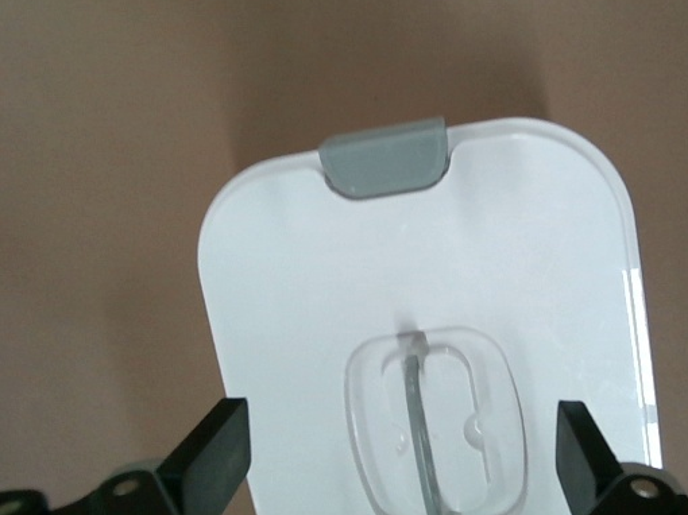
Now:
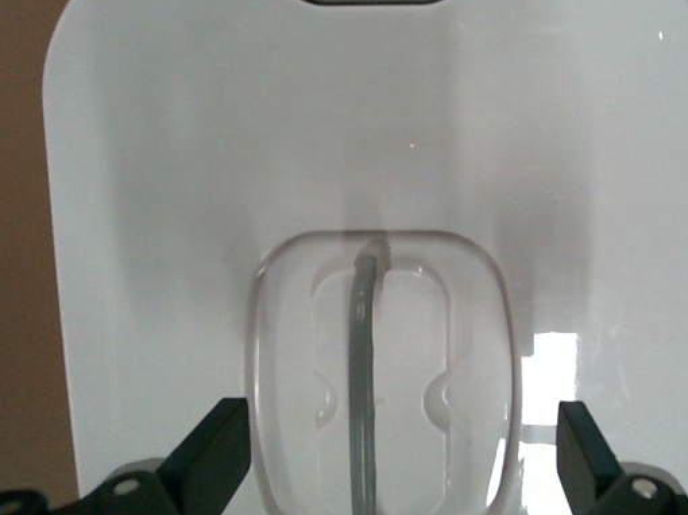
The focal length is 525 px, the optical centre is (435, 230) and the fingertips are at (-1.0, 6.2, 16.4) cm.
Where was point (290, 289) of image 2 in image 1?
[368, 373]
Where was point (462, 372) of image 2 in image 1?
[486, 412]
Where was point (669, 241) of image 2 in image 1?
[606, 314]
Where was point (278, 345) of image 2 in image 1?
[366, 409]
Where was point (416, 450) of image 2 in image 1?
[464, 464]
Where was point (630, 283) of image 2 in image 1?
[585, 344]
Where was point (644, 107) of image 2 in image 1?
[573, 231]
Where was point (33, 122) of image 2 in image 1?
[195, 284]
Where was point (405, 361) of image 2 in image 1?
[447, 409]
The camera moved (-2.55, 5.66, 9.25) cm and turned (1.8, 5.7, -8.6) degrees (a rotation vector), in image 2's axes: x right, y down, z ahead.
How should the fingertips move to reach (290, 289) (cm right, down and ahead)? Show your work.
Same point in image 1: (368, 373)
Lens distortion: small
Corrected for the turn = (368, 373) rotated by (-1.8, -5.7, 8.6) degrees = (291, 378)
Shift in y = 378 - 289 = 89 px
Pixels from centre = 378 - 230 = 148 px
Depth = (focal length * move down - pixels from centre * move ahead) / shift = (525 * 5.66 - 148 * 9.25) / 89 = (2971.5 - 1369) / 89 = 1602.5 / 89 = 18.0 cm
Right of the camera = (x - centre x) * depth / focal length = (290 - 435) * 18.0 / 525 = -5.0 cm
Down from the camera = (y - centre y) * depth / focal length = (289 - 230) * 18.0 / 525 = 2.0 cm
From the fingertips = (right, down, depth) - fingertips = (-5.0, 2.0, 18.0) - (-1.0, 6.2, 16.4) = (-4.0, -4.2, 1.6) cm
Would closing now pinch that exact spot? no
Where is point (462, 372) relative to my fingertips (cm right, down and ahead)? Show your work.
Same point in image 1: (486, 412)
Lens distortion: small
Corrected for the turn = (486, 412) rotated by (-1.8, -5.7, 8.6) degrees = (405, 432)
Shift in y = 432 - 372 = 60 px
Pixels from centre = 432 - 230 = 202 px
Depth = (focal length * move down - pixels from centre * move ahead) / shift = (525 * 5.66 - 202 * 9.25) / 60 = (2971.5 - 1868.5) / 60 = 1103 / 60 = 18.4 cm
Right of the camera = (x - centre x) * depth / focal length = (462 - 435) * 18.4 / 525 = 0.9 cm
Down from the camera = (y - centre y) * depth / focal length = (372 - 230) * 18.4 / 525 = 5.0 cm
From the fingertips = (right, down, depth) - fingertips = (0.9, 5.0, 18.4) - (-1.0, 6.2, 16.4) = (1.9, -1.2, 2.0) cm
Would closing now pinch that exact spot? no
